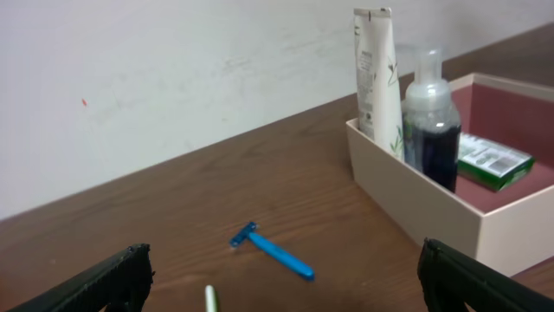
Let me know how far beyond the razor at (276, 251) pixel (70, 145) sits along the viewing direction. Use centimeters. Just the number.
24.1

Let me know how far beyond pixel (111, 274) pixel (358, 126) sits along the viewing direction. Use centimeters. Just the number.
28.1

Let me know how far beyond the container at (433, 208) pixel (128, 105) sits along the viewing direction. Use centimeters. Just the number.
31.5

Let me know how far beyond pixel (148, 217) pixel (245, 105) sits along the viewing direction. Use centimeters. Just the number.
15.8

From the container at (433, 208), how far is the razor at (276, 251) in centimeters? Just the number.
16.3

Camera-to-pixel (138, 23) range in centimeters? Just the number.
49.2

